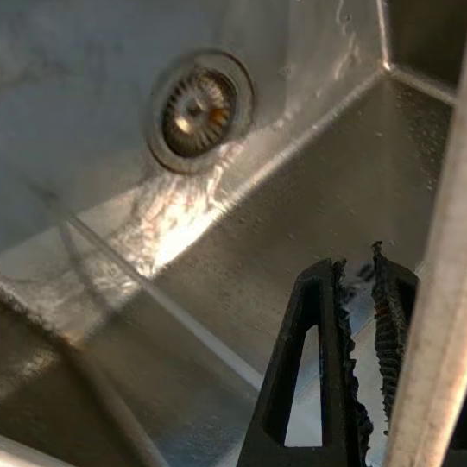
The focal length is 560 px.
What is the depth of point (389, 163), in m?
0.581
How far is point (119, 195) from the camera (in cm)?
49.7
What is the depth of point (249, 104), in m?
0.540
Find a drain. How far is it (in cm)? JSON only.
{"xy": [203, 95], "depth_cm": 50.0}
